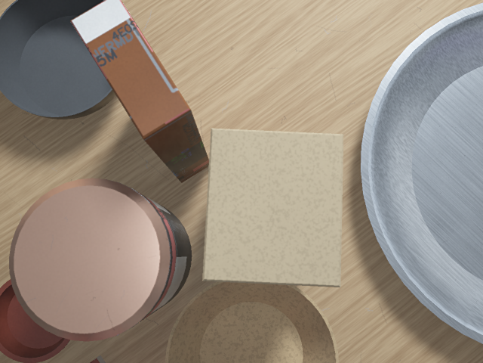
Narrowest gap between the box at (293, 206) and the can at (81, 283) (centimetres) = 1.7
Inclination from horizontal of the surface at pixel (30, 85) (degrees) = 0
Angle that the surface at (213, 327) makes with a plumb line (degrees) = 89
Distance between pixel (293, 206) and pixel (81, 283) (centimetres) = 10.1
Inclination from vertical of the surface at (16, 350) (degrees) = 16
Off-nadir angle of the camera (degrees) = 8
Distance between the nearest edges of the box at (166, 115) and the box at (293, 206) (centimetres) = 1.1
